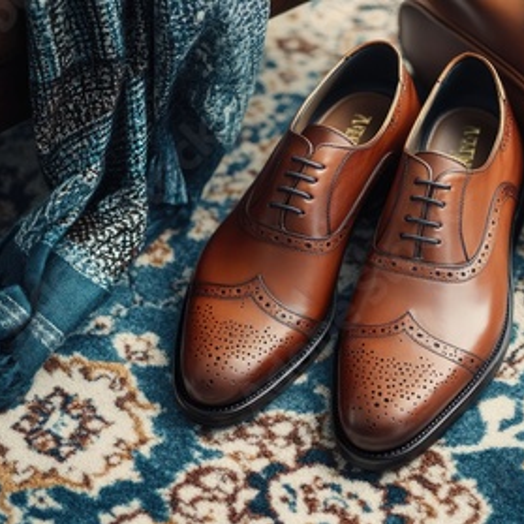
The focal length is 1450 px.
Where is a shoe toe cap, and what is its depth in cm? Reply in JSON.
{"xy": [393, 391], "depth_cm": 89.7}
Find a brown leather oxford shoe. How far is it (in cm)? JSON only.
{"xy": [432, 277], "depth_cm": 93.0}
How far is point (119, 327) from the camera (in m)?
0.984
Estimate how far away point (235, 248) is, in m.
0.952
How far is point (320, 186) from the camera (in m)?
0.942
